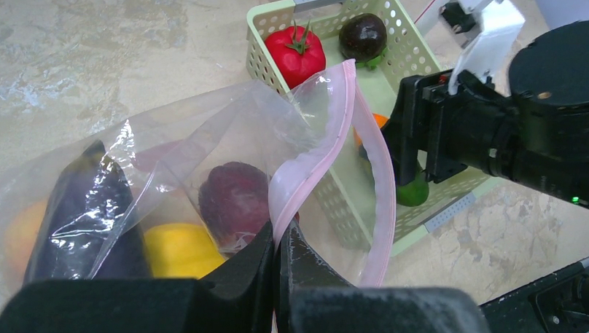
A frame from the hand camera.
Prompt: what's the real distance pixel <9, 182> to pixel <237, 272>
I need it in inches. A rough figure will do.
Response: 13 inches

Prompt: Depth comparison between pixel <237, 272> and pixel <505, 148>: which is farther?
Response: Pixel <505, 148>

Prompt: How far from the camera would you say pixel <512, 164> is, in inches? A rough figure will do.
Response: 9 inches

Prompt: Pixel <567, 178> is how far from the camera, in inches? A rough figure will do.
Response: 8 inches

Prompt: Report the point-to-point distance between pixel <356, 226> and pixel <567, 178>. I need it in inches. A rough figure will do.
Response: 7 inches

